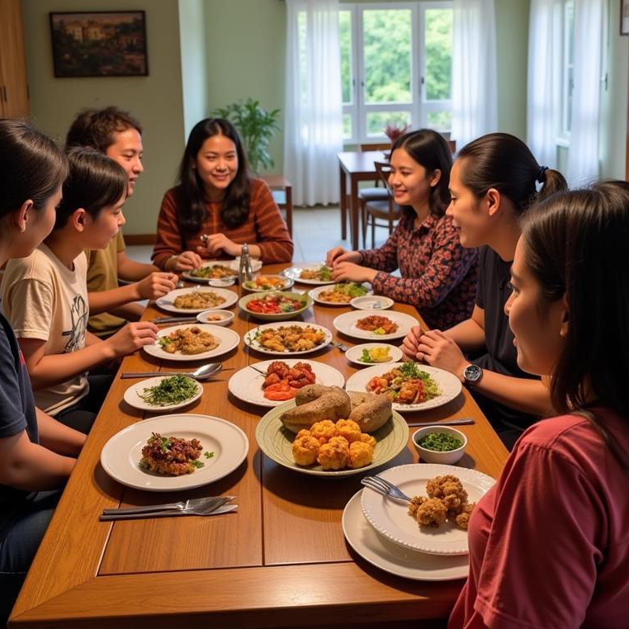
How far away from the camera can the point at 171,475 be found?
4.71ft

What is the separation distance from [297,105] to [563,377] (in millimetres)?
8351

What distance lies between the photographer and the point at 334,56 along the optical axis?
347 inches

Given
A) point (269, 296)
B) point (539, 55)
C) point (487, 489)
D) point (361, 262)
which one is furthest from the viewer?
point (539, 55)

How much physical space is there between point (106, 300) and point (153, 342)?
0.60 metres

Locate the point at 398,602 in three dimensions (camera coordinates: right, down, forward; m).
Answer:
(0.11, 0.38, 1.11)

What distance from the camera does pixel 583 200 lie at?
0.95 meters

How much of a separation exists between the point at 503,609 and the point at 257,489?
595mm

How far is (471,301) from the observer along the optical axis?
2680 mm

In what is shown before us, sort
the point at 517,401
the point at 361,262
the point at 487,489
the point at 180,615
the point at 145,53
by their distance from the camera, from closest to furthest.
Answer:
the point at 180,615 → the point at 487,489 → the point at 517,401 → the point at 361,262 → the point at 145,53

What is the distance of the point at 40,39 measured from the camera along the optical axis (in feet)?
21.3

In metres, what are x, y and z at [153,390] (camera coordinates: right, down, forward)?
(-0.35, 0.17, 1.83)

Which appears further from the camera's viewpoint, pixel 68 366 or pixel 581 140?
pixel 581 140

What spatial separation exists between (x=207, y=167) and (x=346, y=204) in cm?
452

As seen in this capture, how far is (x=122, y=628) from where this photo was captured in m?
1.11

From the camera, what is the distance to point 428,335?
6.39 feet

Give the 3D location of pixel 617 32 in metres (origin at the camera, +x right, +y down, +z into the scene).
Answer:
(2.54, -2.37, 6.83)

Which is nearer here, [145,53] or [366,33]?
[145,53]

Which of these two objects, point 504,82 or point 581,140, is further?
point 504,82

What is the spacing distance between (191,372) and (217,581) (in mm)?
869

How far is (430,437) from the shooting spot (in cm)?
150

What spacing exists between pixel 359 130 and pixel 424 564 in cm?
855

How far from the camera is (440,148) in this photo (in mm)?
2730
